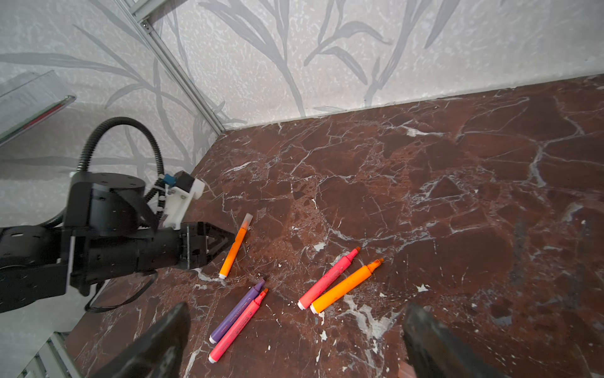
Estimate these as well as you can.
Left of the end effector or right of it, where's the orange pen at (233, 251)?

Left

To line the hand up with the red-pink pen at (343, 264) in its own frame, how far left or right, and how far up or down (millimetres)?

77 mm right; 151 mm down

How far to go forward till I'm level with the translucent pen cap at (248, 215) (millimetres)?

341 mm

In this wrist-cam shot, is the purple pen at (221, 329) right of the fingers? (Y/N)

N

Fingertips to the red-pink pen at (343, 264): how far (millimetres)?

246 mm

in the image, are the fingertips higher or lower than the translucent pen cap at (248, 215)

Lower

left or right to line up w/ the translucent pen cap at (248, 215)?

Left

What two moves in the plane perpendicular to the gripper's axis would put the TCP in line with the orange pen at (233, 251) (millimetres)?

118 mm left; 208 mm down

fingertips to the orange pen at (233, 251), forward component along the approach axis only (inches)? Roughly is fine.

11 in

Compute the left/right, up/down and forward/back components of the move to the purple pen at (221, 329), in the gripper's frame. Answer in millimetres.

113 mm left; 248 mm down; 148 mm forward

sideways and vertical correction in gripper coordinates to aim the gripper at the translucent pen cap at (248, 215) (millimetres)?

97 mm left; 174 mm down

